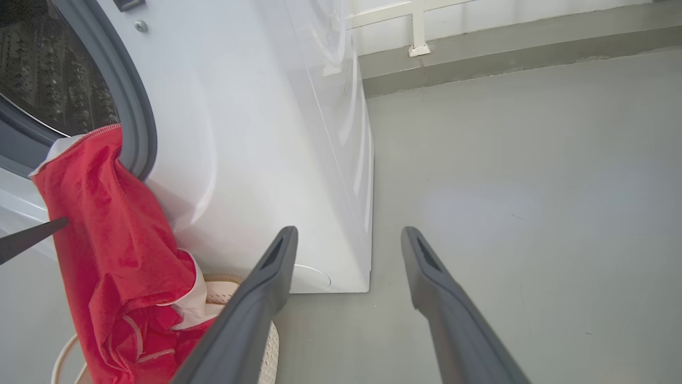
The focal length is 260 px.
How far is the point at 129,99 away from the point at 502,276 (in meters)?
0.513

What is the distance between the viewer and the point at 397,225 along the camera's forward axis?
509mm

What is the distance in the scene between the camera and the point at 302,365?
37.6 centimetres

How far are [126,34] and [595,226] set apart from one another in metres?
0.641

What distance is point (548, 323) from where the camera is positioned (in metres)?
0.335

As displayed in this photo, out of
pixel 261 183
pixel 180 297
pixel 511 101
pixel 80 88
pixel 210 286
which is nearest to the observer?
pixel 261 183

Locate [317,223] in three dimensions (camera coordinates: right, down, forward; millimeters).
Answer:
(-25, 36, 290)

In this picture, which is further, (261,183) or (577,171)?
(577,171)

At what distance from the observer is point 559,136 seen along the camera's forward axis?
56.8 cm

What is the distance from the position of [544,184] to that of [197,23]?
594 millimetres

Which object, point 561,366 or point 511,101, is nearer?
point 561,366

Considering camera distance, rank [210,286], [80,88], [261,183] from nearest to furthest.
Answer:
[261,183] < [210,286] < [80,88]

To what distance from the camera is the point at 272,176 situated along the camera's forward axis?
0.245m

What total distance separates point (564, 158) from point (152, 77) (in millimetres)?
694

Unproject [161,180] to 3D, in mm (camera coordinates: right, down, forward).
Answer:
(-202, -12, 290)

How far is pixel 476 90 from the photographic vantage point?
78.5 cm

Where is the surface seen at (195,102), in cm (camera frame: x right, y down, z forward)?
(-12.0, -7.3, 21.2)

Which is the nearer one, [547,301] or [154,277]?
[154,277]

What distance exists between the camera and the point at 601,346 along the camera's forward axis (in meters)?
0.301

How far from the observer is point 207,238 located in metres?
0.335

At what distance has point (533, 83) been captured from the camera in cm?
73.7

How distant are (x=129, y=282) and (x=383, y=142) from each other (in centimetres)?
60.6

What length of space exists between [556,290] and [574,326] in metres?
0.050
